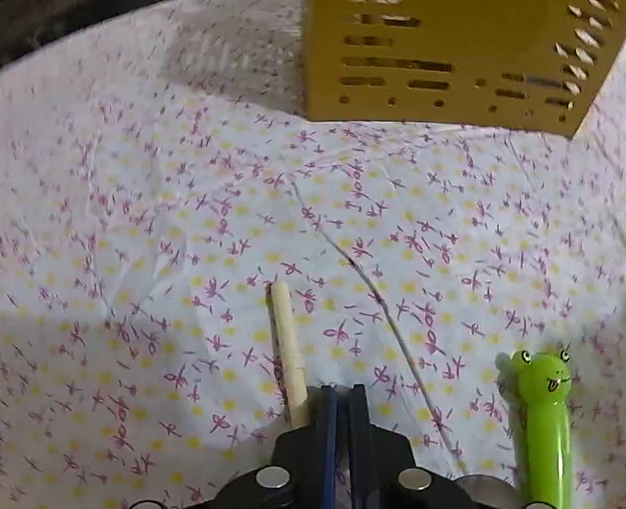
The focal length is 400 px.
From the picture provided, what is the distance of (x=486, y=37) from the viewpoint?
144mm

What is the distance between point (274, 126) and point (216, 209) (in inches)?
2.05

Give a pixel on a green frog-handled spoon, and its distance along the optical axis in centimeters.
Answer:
(546,422), 10.5 centimeters

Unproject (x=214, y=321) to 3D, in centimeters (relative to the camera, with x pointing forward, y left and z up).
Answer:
(13.0, 3.3, -2.1)

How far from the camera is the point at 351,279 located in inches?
5.50

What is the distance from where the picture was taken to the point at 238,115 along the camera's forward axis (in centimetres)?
18.3

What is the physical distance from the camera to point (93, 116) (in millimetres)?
185

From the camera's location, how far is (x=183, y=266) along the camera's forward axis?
14.0 centimetres

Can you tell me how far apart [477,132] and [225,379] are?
6.33 inches

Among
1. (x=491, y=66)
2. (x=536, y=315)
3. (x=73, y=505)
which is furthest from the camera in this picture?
(x=491, y=66)

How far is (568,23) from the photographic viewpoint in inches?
5.20

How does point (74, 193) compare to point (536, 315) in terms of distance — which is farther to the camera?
point (74, 193)

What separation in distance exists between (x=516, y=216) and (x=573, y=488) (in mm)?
112

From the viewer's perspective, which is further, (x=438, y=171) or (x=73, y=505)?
(x=438, y=171)

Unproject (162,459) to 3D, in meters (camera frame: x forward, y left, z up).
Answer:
(0.107, 0.048, -0.061)

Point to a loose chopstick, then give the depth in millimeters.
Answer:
(288, 357), 123 millimeters

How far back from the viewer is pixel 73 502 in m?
0.097

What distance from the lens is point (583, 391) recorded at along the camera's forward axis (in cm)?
11.9

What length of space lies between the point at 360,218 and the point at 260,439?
0.087 meters
